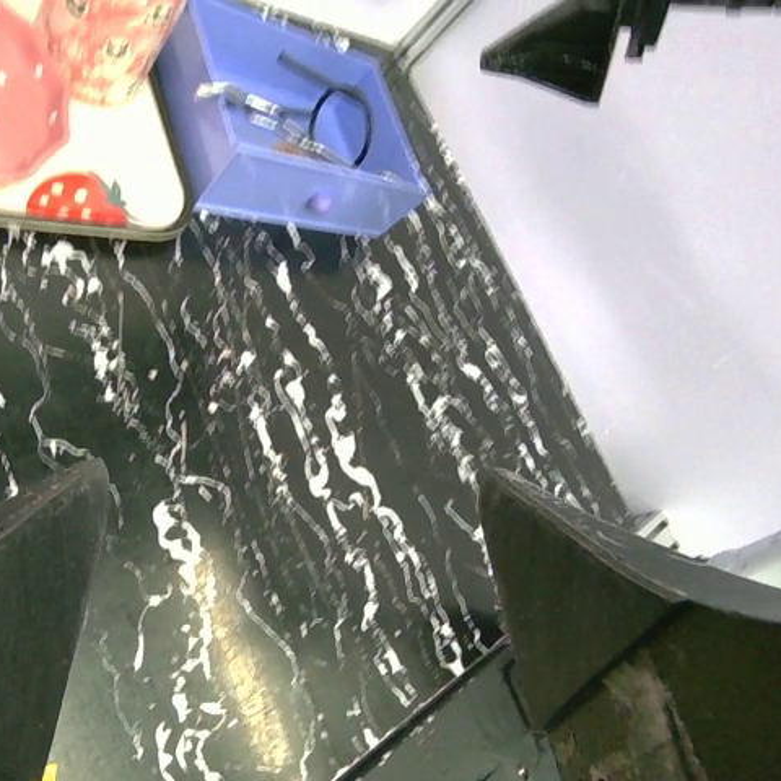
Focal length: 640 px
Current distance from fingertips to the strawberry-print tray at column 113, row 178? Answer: ~401 mm
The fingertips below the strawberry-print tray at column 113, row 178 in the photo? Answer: yes
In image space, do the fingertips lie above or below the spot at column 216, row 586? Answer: above
